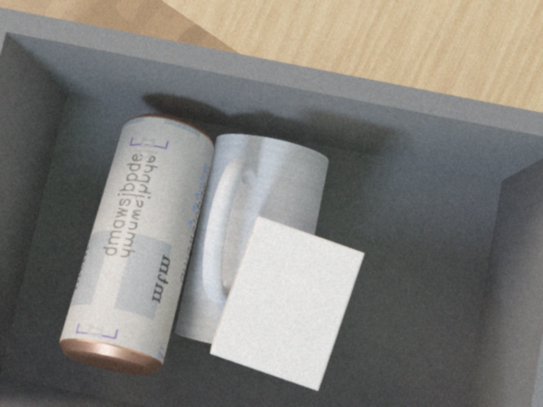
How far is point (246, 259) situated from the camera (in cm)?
35.5

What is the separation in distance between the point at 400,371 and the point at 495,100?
7.11 inches

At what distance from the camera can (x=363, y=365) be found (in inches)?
18.99

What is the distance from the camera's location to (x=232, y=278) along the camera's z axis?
0.42 meters

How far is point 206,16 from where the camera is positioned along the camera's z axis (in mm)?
515

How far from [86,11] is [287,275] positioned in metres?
0.26

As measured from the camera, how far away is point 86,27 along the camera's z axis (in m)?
0.39

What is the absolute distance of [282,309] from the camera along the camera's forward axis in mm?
354

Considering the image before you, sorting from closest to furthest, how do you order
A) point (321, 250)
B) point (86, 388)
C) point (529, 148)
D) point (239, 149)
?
point (321, 250)
point (529, 148)
point (239, 149)
point (86, 388)

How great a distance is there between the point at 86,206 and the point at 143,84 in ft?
0.33

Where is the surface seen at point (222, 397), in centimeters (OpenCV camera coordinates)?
(-2.9, 11.6, 48.0)

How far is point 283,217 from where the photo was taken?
0.43m

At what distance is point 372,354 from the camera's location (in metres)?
0.48

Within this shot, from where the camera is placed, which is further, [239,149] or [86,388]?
[86,388]

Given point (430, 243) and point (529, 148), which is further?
point (430, 243)

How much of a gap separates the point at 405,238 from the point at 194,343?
0.14 m

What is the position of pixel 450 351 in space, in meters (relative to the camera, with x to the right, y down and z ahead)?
(0.108, 0.089, 0.483)

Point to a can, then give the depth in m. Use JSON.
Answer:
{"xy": [139, 247], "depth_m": 0.403}
